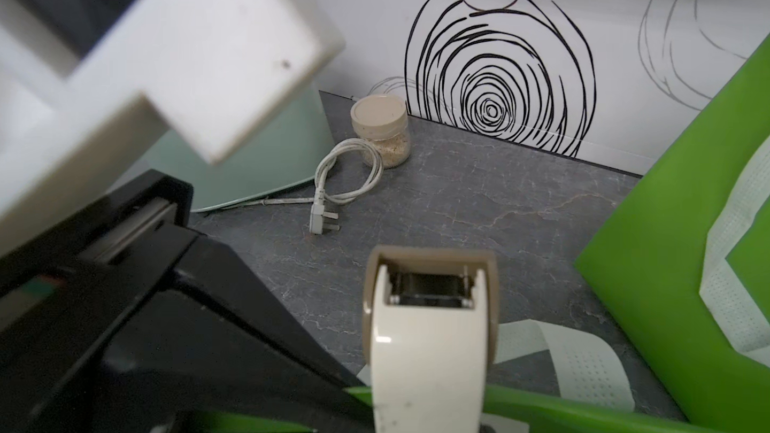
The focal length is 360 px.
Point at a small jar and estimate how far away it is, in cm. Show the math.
Pixel: (379, 116)
Edges: (358, 135), (408, 126)
Size in pixels = √((408 - 358)² + (135 - 126)²) = 51 px
Physical size ≈ 6.9 cm
Distance = focal length · physical size / size in pixels = 360 · 6.9 / 51 = 48.7 cm
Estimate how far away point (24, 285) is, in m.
0.073
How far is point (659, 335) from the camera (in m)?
0.289
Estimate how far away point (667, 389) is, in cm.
29.5
